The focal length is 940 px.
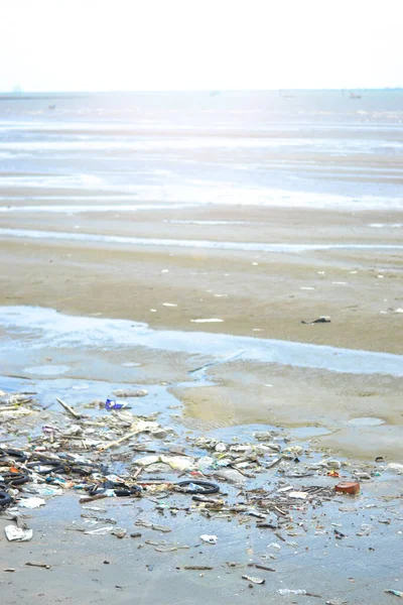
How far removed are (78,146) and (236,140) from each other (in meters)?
13.8

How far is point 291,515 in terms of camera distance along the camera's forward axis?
676 cm

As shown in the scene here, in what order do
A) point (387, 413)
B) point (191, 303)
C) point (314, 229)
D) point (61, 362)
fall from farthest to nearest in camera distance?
point (314, 229), point (191, 303), point (61, 362), point (387, 413)

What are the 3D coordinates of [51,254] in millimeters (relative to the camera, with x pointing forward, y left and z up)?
(19406, 3103, 993)

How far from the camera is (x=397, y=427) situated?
30.4 ft

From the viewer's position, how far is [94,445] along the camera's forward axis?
27.6ft

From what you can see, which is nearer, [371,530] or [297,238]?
[371,530]

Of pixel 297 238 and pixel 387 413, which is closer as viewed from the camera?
pixel 387 413

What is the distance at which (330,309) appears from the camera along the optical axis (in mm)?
14438

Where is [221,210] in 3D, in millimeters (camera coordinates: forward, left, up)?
(26688, -560, 2630)

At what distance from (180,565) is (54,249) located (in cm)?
1462

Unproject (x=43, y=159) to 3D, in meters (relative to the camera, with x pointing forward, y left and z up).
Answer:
(45.09, 7.60, 6.87)

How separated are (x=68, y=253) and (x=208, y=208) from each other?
849cm

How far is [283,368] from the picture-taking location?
37.2 feet

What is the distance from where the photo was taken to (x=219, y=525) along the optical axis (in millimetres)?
6586

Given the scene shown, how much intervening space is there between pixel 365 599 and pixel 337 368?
595 cm

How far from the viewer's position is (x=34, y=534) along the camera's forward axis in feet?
20.8

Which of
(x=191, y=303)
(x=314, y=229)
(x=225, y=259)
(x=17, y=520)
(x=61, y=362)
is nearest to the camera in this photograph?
(x=17, y=520)

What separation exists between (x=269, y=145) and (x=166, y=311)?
46.0m

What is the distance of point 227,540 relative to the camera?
6312 millimetres

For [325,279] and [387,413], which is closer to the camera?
[387,413]

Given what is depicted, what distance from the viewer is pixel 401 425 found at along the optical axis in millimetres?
9312

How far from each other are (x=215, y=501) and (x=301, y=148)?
49928mm
